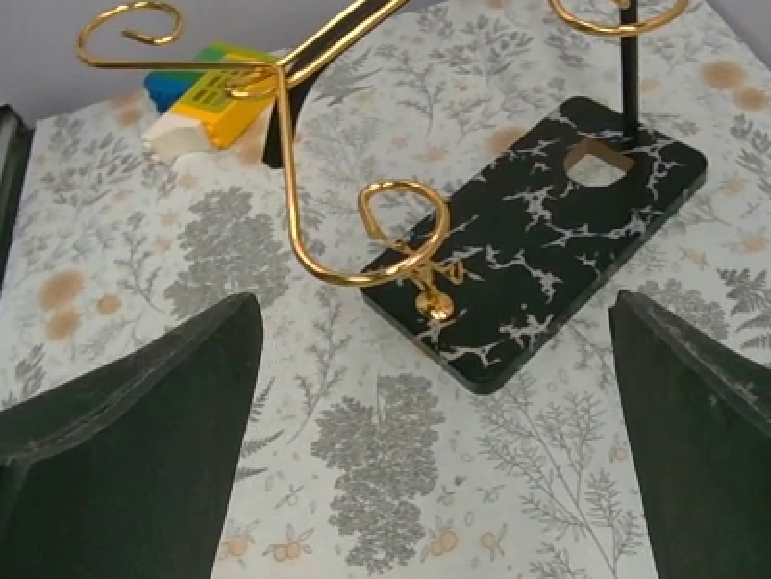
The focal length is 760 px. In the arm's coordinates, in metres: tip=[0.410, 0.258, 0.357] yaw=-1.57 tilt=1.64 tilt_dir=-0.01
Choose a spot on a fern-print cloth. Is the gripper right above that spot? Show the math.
Fern-print cloth: at (418, 520)
Where the gripper would land: below the image
Gap right in the image ~ -0.064 m
Gap up in the image ~ 0.093 m
Image right, in the arm's axes = (cos(yaw), sin(yaw)) = (cos(-1.57), sin(-1.57)) = (0.001, -1.000)
Image up, in the arm's axes = (-sin(yaw), cos(yaw)) = (1.000, 0.001)
Move = gap right * image right + gap up * image up = -0.064 * (0.001, -1.000) + 0.093 * (1.000, 0.001) = (0.093, 0.064) m
Goal = tip + move = (0.410, 0.258) + (0.093, 0.064) = (0.503, 0.322) m
Length of the move = sqrt(0.093**2 + 0.064**2) = 0.113 m
Lined up (within 0.02 m)? 0.113 >= 0.02, so no
